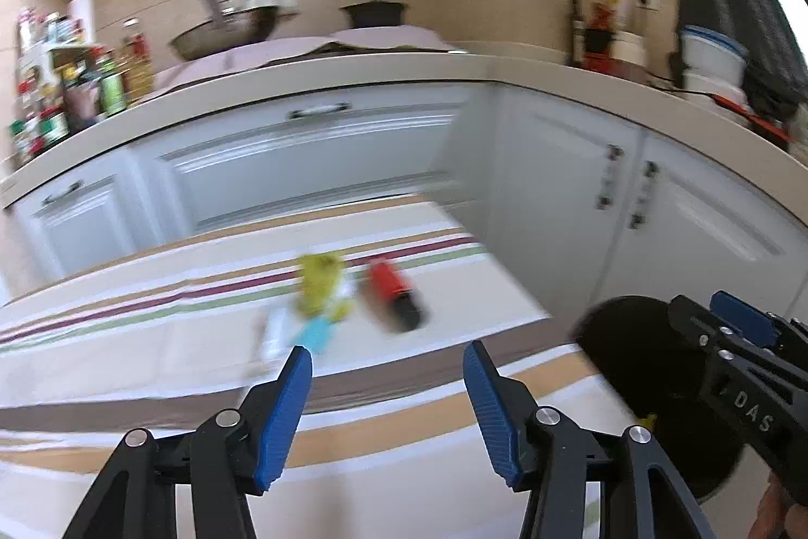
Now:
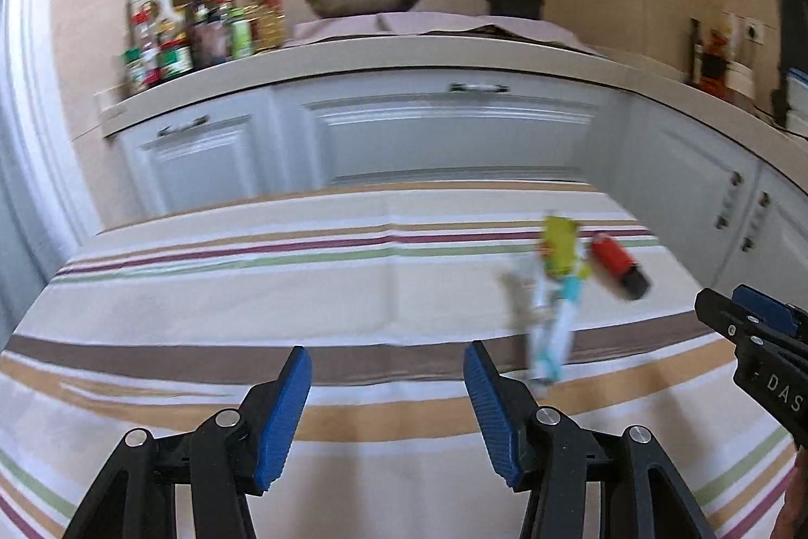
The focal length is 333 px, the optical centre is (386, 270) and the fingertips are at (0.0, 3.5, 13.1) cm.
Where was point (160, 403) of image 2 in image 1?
[48, 450]
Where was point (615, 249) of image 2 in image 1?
[388, 275]
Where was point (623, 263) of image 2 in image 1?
[392, 292]
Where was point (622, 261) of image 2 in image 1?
[392, 289]
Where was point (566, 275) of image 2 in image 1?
[317, 316]
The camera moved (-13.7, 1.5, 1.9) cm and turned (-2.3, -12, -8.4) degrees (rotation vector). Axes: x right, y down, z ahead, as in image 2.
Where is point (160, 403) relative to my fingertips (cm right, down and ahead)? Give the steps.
Same point in image 1: (48, 450)
Lens distortion: too large to triangulate
Estimated depth ≈ 16.4 cm
Right of the camera ≈ -14.5 cm
Down from the camera ≈ 8.5 cm
Offset = (right, down, depth) - fingertips = (-14.5, 8.5, 16.4) - (0.0, 3.5, 13.1) = (-14.5, 5.0, 3.3) cm
Between the fingers? no
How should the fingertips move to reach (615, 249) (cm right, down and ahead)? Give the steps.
Same point in image 1: (388, 275)
Lens distortion: too large to triangulate
Estimated depth ≈ 23.0 cm
Right of the camera ≈ 19.1 cm
Down from the camera ≈ -1.7 cm
Offset = (right, down, depth) - fingertips = (19.1, -1.7, 23.0) - (0.0, 3.5, 13.1) = (19.1, -5.2, 9.9) cm
Between the fingers? no
